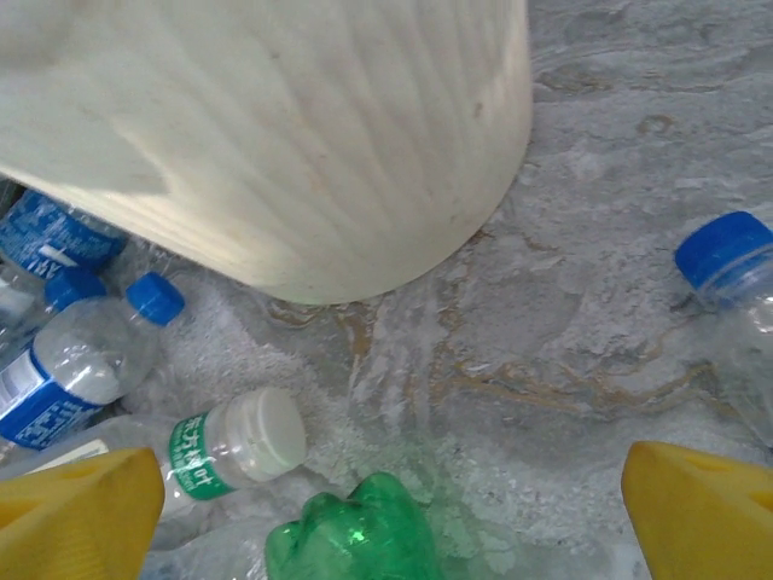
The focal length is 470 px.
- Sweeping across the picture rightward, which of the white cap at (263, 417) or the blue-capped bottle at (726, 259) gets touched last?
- The blue-capped bottle
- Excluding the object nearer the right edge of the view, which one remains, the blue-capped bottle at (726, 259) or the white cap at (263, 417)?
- The white cap
